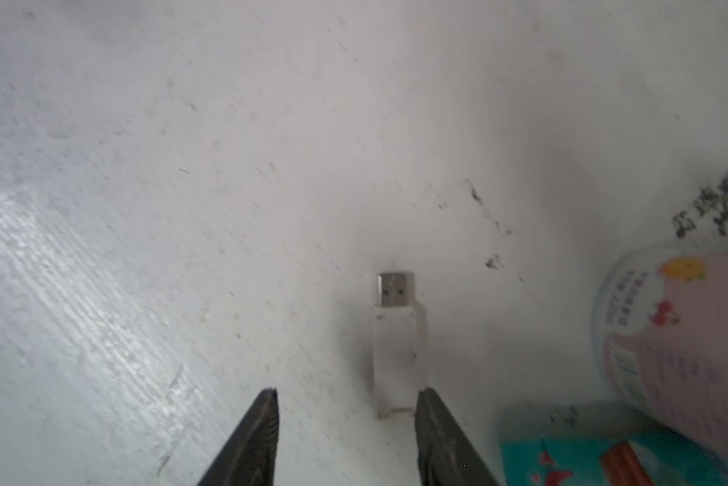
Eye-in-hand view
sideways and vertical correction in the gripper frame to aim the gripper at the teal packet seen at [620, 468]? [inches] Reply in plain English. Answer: The alignment correction needed for the teal packet seen at [620, 468] in the gripper's frame is 4.3 in to the right and 2.1 in down.
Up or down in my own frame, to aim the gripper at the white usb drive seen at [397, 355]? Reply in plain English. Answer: For pointing at the white usb drive seen at [397, 355], the required vertical shift in the gripper's frame is down.
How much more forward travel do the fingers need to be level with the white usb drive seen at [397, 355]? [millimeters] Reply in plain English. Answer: The forward offset of the white usb drive seen at [397, 355] from the gripper's fingertips along the gripper's axis is 37 mm.
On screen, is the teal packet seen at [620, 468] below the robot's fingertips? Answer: Yes.
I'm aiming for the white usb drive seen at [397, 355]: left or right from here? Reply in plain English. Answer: The lateral correction needed for the white usb drive seen at [397, 355] is to the right.
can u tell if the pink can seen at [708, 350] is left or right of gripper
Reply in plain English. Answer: To grasp the pink can seen at [708, 350], the jaws have to slide right.
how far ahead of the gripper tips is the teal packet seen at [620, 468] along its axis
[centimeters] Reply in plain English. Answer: The axial distance from the jaws to the teal packet seen at [620, 468] is 1.5 cm.
